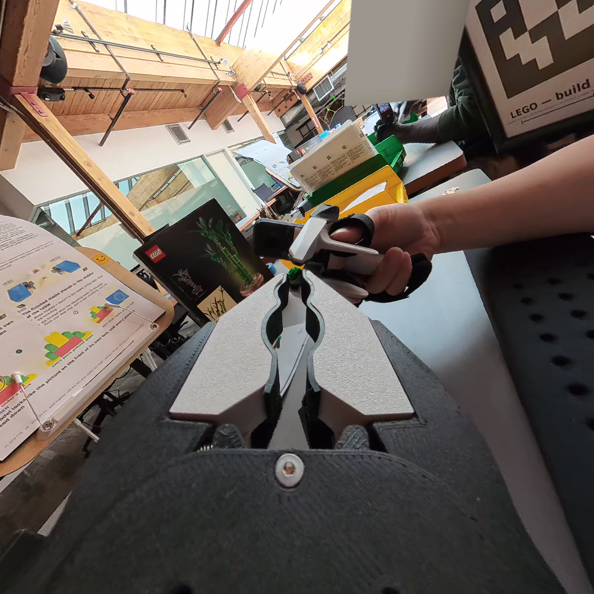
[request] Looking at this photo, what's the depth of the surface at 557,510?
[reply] approximately 13.6 cm
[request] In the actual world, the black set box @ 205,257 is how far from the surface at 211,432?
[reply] approximately 48.6 cm
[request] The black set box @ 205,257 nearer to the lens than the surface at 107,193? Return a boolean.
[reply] true
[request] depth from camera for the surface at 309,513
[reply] approximately 4.4 cm
